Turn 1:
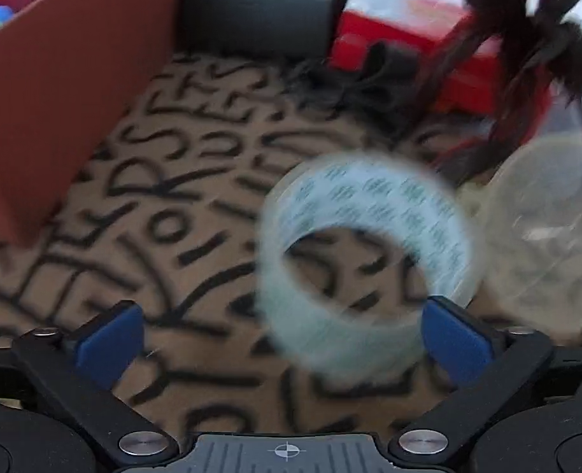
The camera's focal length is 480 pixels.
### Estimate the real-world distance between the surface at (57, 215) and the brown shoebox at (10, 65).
9.0 centimeters.

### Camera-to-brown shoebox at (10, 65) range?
15.0 centimeters.

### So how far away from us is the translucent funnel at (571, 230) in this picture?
20.0 centimeters.

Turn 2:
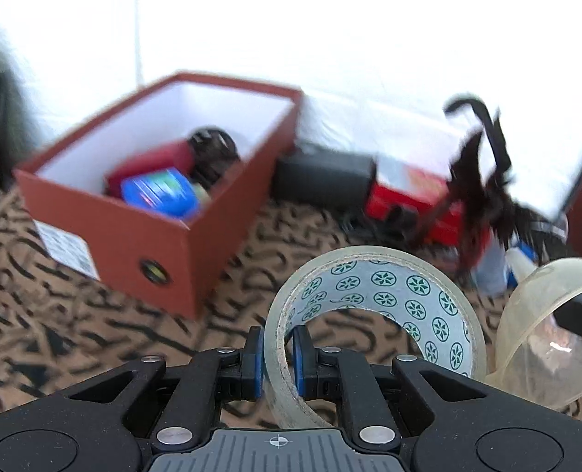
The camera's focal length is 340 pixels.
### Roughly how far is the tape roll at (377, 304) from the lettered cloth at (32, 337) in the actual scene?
27.5 centimeters.

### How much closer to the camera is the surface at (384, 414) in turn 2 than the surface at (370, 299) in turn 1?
14.8 centimeters.

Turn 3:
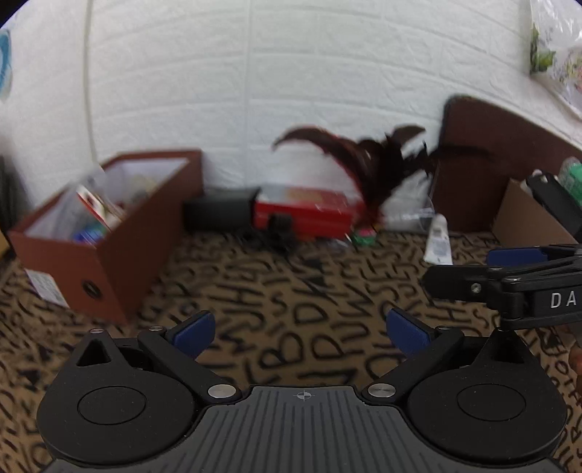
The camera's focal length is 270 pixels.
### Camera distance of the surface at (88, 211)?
26.1 centimeters.

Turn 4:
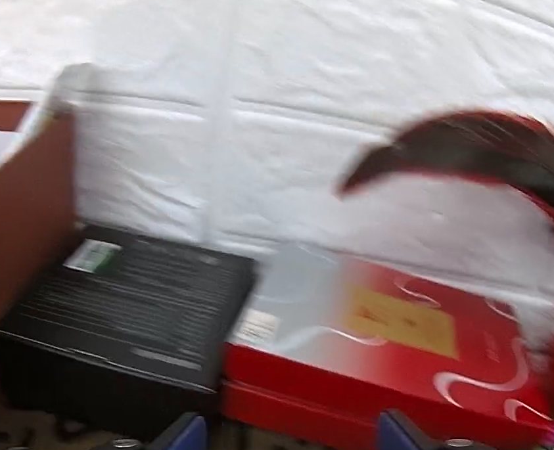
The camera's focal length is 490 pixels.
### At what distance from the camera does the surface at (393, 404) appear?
17.5 centimeters.

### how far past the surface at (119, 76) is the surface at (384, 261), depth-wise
4.0 centimeters.

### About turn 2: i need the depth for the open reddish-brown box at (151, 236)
21.2 centimeters.

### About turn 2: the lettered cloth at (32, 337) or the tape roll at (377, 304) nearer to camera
The tape roll.

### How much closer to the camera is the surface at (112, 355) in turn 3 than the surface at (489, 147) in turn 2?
31.4 centimeters.

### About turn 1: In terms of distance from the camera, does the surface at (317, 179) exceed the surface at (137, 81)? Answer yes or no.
No.

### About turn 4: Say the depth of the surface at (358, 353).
18.4 centimeters.

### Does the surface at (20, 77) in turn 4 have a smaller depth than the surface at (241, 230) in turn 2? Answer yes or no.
Yes.

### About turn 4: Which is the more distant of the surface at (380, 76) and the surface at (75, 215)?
The surface at (75, 215).

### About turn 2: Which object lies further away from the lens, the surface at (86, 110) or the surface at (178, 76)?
The surface at (86, 110).

